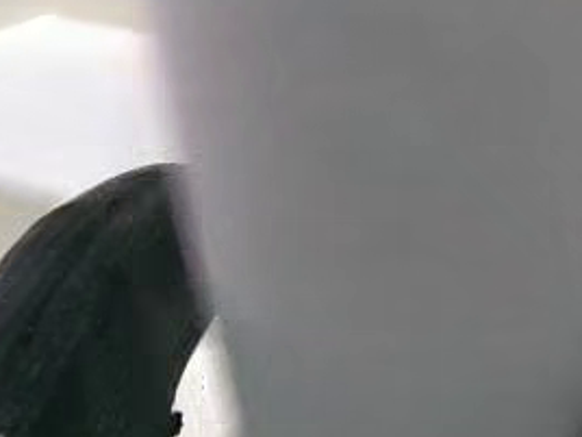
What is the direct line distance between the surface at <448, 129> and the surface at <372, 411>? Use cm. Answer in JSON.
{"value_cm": 2.9}
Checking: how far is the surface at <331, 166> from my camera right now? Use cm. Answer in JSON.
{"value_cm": 6.7}
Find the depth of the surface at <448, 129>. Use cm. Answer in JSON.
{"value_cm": 6.5}
